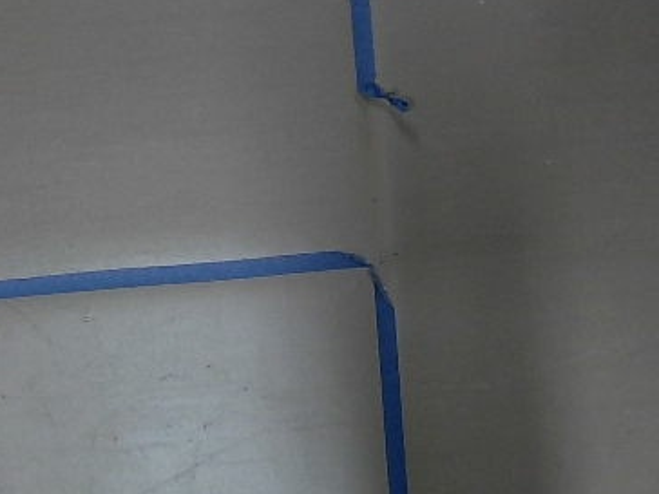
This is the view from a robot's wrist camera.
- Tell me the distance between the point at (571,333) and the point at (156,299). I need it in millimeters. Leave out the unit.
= 219
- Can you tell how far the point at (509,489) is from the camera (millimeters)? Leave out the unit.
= 447
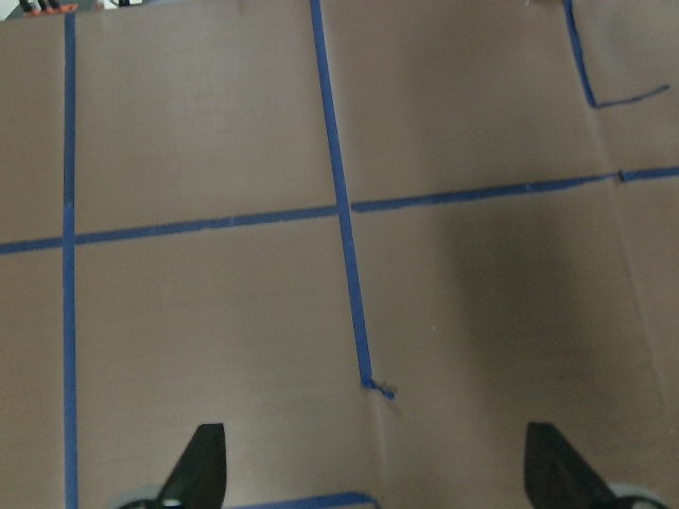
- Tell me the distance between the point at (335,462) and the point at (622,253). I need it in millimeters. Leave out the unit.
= 295
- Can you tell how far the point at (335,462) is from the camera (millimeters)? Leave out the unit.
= 390
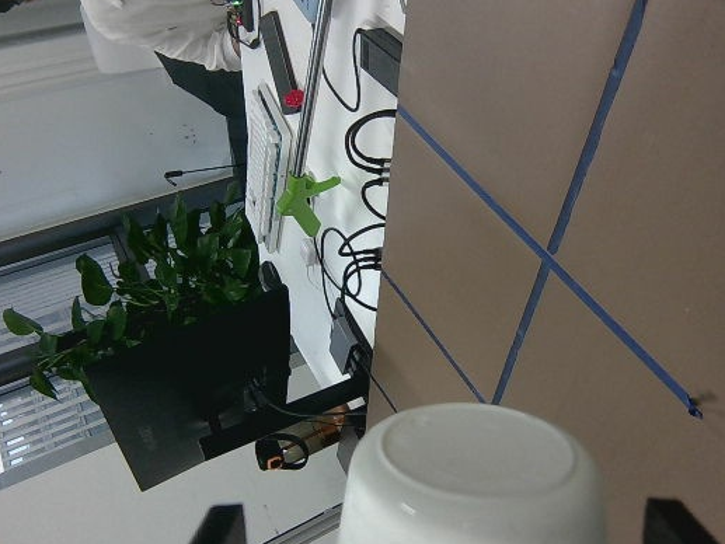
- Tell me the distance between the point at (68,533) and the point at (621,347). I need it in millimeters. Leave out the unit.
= 2390
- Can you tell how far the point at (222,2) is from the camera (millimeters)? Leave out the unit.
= 1466
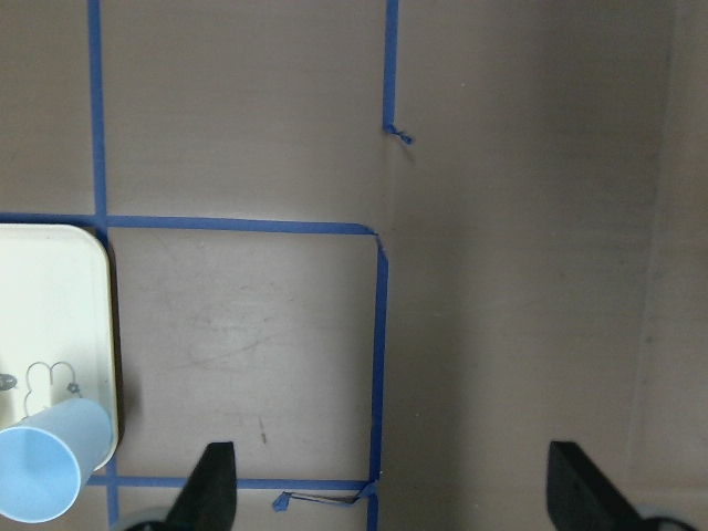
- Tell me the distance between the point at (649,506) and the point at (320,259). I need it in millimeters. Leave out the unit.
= 394
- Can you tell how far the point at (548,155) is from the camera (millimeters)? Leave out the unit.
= 434
